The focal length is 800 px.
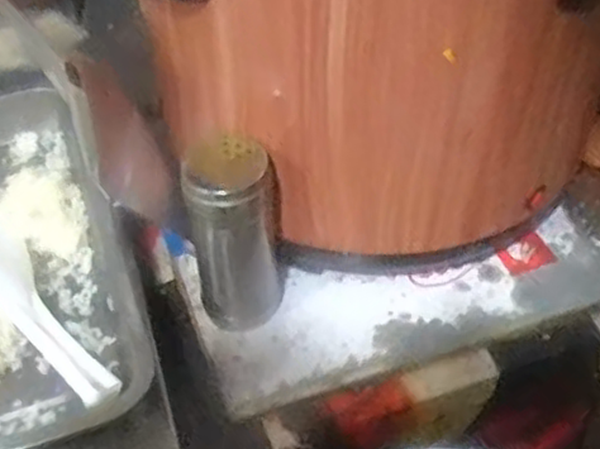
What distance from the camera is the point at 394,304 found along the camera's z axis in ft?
2.174

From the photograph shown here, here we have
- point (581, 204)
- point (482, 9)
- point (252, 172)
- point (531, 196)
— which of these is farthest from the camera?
point (581, 204)

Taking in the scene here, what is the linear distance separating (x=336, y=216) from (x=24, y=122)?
33.3 centimetres

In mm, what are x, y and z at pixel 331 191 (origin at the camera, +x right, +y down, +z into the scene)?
(23, -24, 593)

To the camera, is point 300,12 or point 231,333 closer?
point 300,12

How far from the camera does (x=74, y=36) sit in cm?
87.0

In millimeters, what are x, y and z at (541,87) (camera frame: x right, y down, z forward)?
(164, -93, 549)

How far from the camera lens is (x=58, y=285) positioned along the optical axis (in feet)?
2.100

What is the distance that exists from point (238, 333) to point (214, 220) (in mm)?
127

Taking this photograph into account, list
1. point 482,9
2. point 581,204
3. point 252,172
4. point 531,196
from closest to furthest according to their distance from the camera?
point 482,9 < point 252,172 < point 531,196 < point 581,204

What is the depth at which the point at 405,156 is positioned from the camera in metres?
0.552

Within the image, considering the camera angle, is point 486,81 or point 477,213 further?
point 477,213

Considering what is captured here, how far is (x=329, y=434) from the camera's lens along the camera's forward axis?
23.70 inches

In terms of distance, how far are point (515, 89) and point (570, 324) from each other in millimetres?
217

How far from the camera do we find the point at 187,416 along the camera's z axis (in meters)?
0.697

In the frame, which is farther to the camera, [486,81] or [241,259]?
[241,259]

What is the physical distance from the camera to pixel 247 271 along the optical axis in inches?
23.76

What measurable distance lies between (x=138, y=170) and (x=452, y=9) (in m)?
0.312

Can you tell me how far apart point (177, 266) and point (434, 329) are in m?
0.227

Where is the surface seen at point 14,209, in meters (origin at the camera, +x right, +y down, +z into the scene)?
(-0.253, -0.013, 0.696)

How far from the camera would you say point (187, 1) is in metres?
0.536

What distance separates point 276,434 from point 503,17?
0.331 meters

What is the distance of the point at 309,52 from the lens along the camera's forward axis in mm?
510
